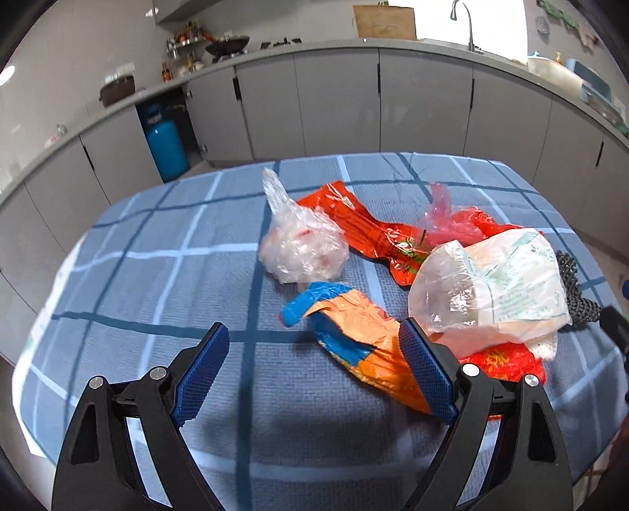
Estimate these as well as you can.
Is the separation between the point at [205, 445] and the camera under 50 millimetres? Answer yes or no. No.
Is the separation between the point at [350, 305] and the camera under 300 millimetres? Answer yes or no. Yes.
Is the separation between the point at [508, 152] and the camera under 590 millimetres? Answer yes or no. No.
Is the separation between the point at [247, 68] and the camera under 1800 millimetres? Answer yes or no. Yes.
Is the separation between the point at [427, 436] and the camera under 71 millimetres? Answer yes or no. No.
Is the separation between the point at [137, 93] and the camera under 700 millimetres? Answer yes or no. No.
